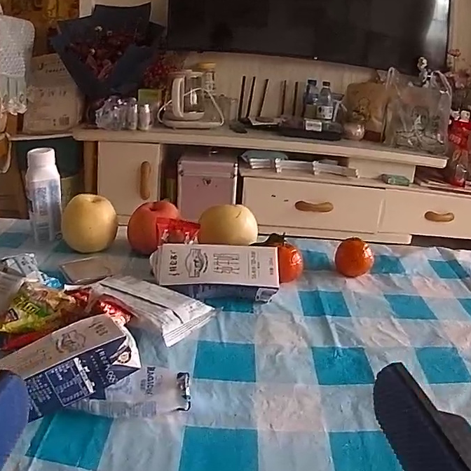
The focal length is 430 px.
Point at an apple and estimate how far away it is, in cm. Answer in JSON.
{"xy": [91, 215], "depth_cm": 55.8}
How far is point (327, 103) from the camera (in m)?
1.620
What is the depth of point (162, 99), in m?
1.653
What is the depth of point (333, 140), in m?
1.551
